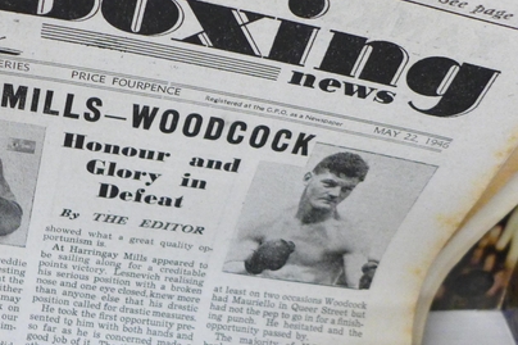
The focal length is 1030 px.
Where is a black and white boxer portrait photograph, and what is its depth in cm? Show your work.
Pixel: (323, 218)
Edges: (226, 259), (434, 169)
Apparent span = √((434 − 226)² + (259 − 169)²) = 227 px
Actual span ≈ 8.9 cm
Distance = focal length × actual span / apparent span = 1030 × 8.9 / 227 = 40.4 cm
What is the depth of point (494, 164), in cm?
39.4
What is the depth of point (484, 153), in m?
0.39
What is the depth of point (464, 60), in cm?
36.6
